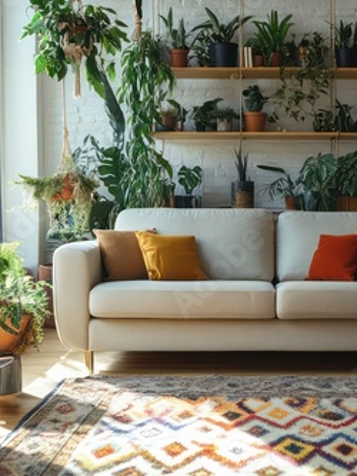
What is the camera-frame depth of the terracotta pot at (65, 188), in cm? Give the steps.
Edges: (70, 178), (55, 200)
True span across the line of sight ≈ 16.8 cm
Span in the image = √((70 - 55)² + (200 - 178)²) = 27 px
Focal length ≈ 710 px
Distance from the camera = focal length · true span / span in the image = 710 · 16.8 / 27 = 441.8 cm
